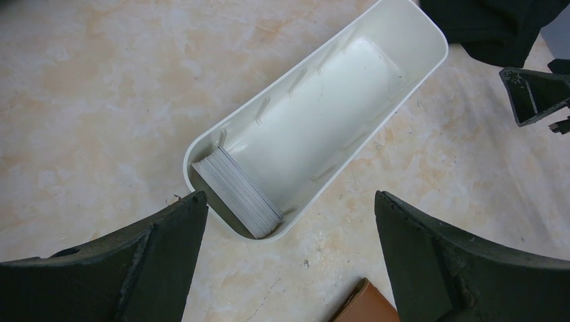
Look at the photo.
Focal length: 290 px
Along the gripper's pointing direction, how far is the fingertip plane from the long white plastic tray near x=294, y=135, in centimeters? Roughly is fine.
16

